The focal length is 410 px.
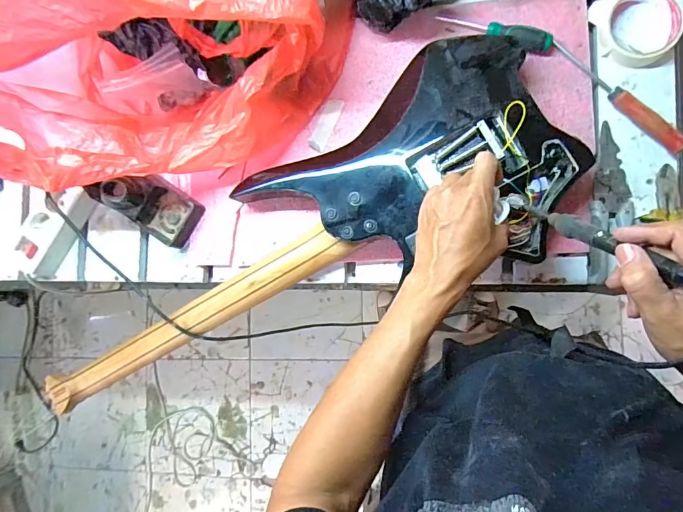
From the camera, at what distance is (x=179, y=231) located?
58.9 cm

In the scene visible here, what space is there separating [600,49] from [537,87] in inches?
3.47

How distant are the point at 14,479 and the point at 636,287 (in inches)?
74.86

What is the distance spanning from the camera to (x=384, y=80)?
1.768 ft

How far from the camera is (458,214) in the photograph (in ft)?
1.218

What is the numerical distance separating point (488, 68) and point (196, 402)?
1.376m

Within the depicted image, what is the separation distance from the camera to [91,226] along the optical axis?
2.092 ft

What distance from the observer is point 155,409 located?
146.9 centimetres

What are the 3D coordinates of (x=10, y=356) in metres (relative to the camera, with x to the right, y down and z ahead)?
(-1.183, 0.364, 1.599)

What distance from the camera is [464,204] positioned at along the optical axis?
0.369 meters

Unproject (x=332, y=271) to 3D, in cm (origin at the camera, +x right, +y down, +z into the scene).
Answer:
(-1.0, 2.0, 55.8)

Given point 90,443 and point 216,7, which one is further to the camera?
point 90,443

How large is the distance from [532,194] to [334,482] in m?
0.360

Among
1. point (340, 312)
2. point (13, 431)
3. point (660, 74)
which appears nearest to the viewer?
point (660, 74)

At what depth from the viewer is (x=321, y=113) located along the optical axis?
0.559 metres

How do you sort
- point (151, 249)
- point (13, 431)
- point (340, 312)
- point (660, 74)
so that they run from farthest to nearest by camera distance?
point (13, 431) > point (340, 312) > point (151, 249) > point (660, 74)

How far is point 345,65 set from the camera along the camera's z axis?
0.553 m

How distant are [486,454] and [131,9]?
482mm

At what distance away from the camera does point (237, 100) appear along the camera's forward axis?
50.2cm

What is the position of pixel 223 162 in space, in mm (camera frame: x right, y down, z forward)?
(-150, -121, 547)

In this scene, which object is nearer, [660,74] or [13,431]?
[660,74]

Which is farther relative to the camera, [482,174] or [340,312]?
[340,312]

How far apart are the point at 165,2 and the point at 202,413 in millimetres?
1325
